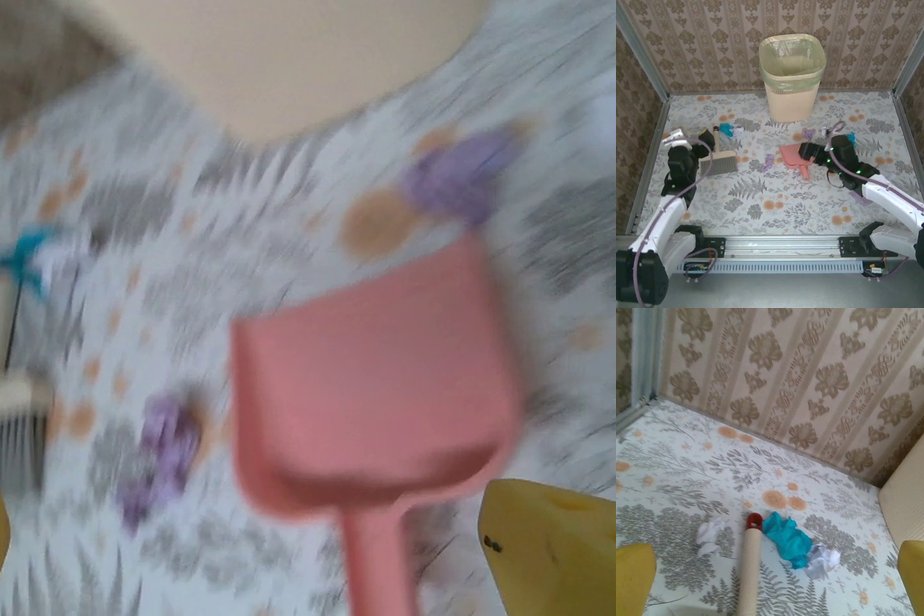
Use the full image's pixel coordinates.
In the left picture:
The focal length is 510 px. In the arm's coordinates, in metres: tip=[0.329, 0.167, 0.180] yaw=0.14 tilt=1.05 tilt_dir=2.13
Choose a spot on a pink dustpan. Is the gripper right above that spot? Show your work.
Pink dustpan: pixel (380, 393)
Where the gripper would land: (466, 540)
Error right in the image ~ -0.027 m
Error up in the image ~ 0.071 m
Image right, in the arm's axes = (cos(yaw), sin(yaw)) = (cos(0.14), sin(0.14)) = (0.990, 0.140)
Image up, in the arm's axes = (-sin(yaw), cos(yaw)) = (-0.140, 0.990)
Move = error right * image right + error up * image up = -0.027 * (0.990, 0.140) + 0.071 * (-0.140, 0.990) = (-0.037, 0.067) m
New position = tip + move = (0.329, 0.167) + (-0.037, 0.067) = (0.292, 0.234) m
Distance to move = sqrt((-0.037)**2 + 0.067**2) = 0.077 m
Lined up (within 0.02 m)? 0.077 >= 0.02, so no
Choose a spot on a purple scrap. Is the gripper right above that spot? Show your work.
Purple scrap: pixel (158, 450)
Where the gripper would land: (466, 540)
Error right in the image ~ -0.153 m
Error up in the image ~ 0.054 m
Image right, in the arm's axes = (cos(yaw), sin(yaw)) = (cos(0.14), sin(0.14)) = (0.990, 0.140)
Image up, in the arm's axes = (-sin(yaw), cos(yaw)) = (-0.140, 0.990)
Move = error right * image right + error up * image up = -0.153 * (0.990, 0.140) + 0.054 * (-0.140, 0.990) = (-0.159, 0.032) m
New position = tip + move = (0.329, 0.167) + (-0.159, 0.032) = (0.170, 0.199) m
Distance to move = sqrt((-0.159)**2 + 0.032**2) = 0.162 m
Lined up (within 0.02 m)? 0.162 >= 0.02, so no
